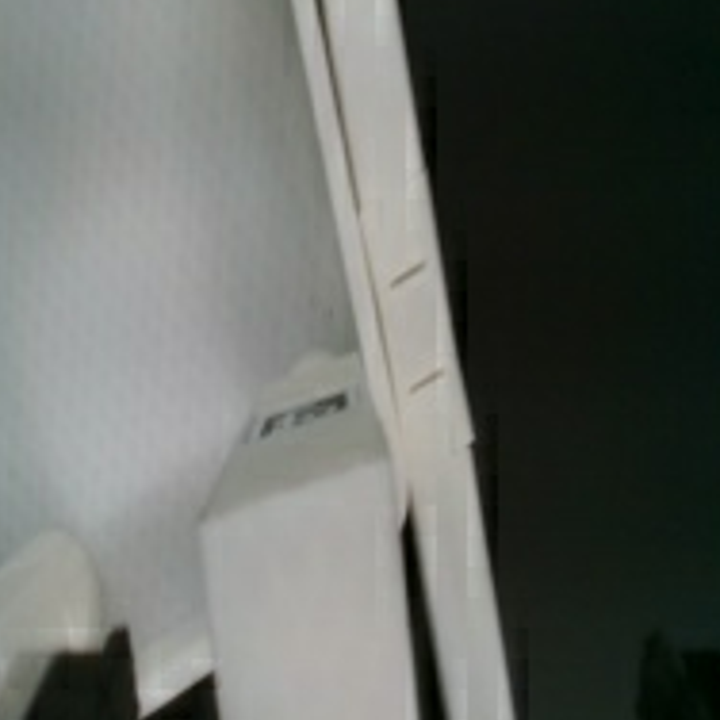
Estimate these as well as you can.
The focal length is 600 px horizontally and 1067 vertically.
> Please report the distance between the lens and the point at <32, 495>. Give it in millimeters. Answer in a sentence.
The range from the camera to the point at <32, 495> is 214 mm.
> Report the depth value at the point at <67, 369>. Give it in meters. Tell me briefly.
The point at <67, 369> sits 0.212 m from the camera.
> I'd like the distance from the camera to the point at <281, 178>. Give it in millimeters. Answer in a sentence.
From the viewpoint of this photo, the point at <281, 178> is 211 mm away.
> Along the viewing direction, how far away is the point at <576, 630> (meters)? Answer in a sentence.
The distance from the camera to the point at <576, 630> is 0.233 m.
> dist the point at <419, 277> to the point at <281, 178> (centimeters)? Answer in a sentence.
The distance separating the point at <419, 277> and the point at <281, 178> is roughly 5.5 cm.
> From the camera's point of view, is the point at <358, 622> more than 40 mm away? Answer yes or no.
yes
